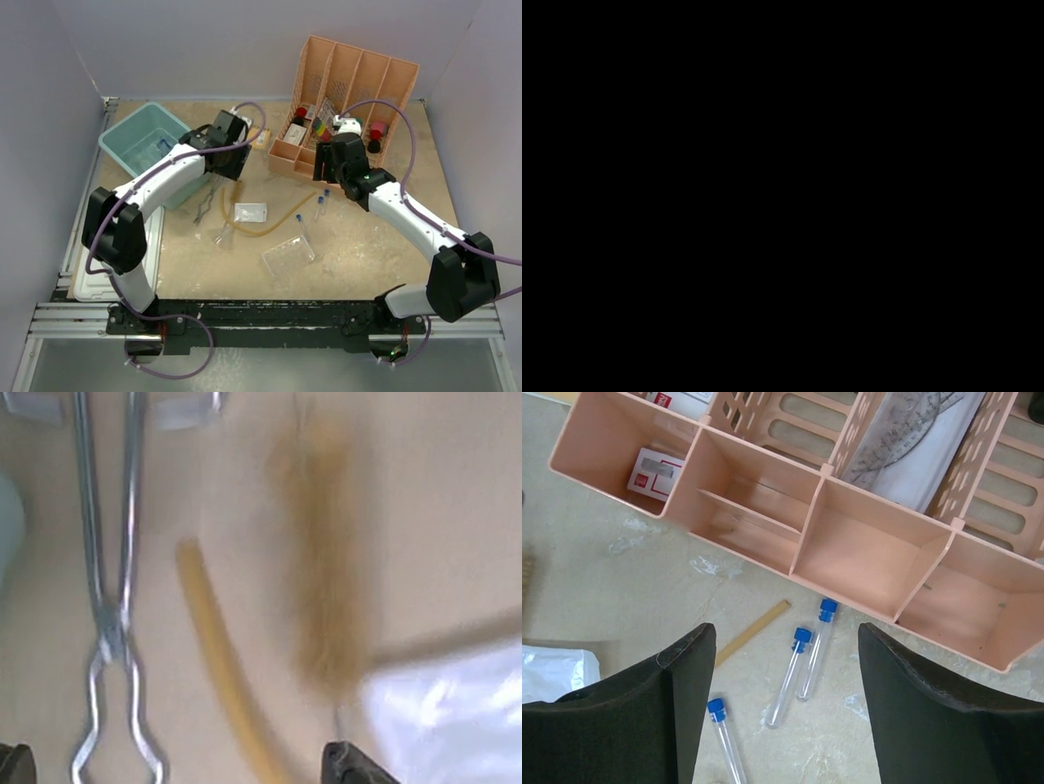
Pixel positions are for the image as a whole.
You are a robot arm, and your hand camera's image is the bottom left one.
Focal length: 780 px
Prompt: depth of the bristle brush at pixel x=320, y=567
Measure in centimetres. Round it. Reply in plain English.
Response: Relative to the camera, the bristle brush at pixel x=320, y=567 sits at a depth of 25 cm.

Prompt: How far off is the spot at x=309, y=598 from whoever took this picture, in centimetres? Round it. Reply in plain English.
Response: The estimated depth of the spot at x=309, y=598 from the camera is 26 cm.

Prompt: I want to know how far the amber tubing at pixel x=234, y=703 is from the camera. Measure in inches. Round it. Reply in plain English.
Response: The amber tubing at pixel x=234, y=703 is at a depth of 11 in.

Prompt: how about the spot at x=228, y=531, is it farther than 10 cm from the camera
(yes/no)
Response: Yes.

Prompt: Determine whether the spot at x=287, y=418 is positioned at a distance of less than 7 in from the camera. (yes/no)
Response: No.

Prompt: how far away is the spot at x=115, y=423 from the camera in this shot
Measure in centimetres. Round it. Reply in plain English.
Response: Seen from the camera, the spot at x=115, y=423 lies at a depth of 25 cm.

